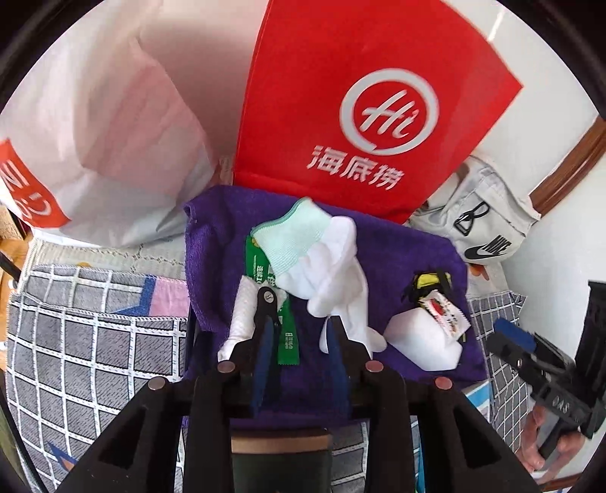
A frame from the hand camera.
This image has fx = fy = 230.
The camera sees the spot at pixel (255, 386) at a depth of 2.8 inches.
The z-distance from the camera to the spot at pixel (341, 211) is 9.8 inches.
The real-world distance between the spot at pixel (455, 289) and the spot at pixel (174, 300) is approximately 13.5 inches.
